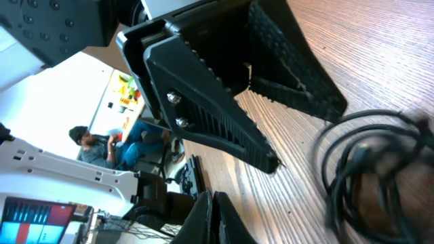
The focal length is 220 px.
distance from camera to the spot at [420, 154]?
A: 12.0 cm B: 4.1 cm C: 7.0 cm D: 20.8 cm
D

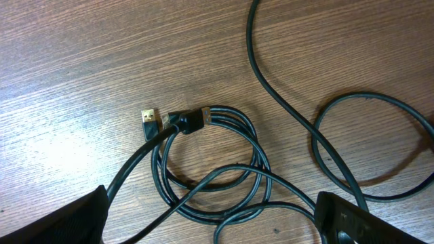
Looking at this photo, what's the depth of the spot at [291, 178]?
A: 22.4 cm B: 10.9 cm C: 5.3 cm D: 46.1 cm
A

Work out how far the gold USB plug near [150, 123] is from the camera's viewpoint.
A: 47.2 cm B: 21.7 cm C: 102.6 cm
B

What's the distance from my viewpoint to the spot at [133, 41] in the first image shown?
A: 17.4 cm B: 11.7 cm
B

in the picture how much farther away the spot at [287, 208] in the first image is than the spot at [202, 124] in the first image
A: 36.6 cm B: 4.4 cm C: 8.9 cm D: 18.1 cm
D

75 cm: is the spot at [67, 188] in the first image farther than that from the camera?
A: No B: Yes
A

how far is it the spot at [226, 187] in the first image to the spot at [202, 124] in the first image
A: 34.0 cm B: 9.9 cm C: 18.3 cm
A

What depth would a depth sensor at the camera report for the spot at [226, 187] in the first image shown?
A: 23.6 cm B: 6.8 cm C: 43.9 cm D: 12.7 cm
C

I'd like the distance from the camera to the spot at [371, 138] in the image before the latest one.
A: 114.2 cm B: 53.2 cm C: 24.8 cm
C

